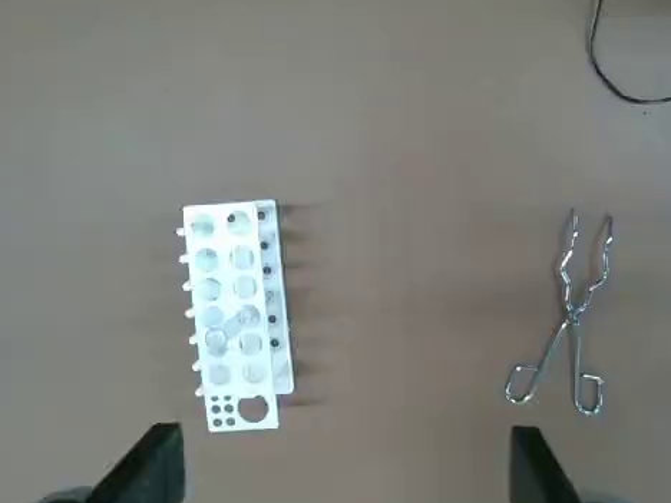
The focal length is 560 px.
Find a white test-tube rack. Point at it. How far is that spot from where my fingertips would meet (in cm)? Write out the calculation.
Where the fingertips would meet: pixel (351, 433), depth ≈ 15.6 cm
White test-tube rack: pixel (237, 317), depth ≈ 53.1 cm
Ahead = object depth - fingertip depth = 53.1 - 15.6 = 37.5 cm
Right of the fingertips ≈ -12.9 cm
Down from the fingertips ≈ 1.1 cm
Total distance = √(ahead² + right² + down²) = √(37.5² + (-12.9)² + 1.1²) = 39.7 cm
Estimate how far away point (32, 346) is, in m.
0.638
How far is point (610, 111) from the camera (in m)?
0.595
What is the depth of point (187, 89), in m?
0.598
